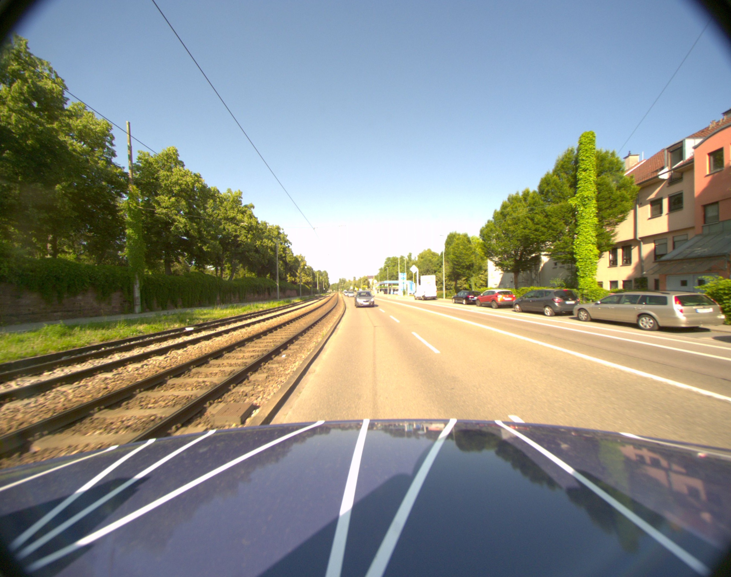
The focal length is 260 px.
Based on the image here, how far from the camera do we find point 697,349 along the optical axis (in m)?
7.52

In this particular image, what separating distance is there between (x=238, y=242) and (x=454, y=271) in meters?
33.0

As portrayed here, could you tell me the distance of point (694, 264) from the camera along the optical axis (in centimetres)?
1292

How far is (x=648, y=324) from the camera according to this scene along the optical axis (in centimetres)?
982

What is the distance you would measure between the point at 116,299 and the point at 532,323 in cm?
2400

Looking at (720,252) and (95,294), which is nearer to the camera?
(720,252)

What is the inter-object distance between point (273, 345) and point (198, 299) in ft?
62.3

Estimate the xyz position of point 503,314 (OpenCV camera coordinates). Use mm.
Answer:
(9327, 1577, 17517)

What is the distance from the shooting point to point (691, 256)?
13424mm

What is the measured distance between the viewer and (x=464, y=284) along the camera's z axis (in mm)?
53811

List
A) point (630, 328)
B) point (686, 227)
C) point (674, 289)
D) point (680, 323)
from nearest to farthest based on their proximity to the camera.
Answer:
point (680, 323)
point (630, 328)
point (674, 289)
point (686, 227)

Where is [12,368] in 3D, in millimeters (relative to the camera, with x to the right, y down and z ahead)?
(-7618, 1664, 5511)

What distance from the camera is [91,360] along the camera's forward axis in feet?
21.0

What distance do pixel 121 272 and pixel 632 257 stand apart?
116 feet

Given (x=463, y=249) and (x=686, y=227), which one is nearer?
(x=686, y=227)

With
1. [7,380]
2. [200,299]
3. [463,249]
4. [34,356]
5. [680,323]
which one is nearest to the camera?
[7,380]

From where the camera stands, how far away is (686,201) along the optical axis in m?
15.6

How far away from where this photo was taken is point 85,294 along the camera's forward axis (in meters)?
14.2

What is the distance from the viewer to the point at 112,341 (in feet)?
26.7

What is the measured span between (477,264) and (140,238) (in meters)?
34.6

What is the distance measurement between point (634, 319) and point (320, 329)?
12.8 metres

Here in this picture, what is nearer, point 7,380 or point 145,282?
point 7,380

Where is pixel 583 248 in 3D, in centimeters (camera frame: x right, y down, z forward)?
(1415, -283, 1680)
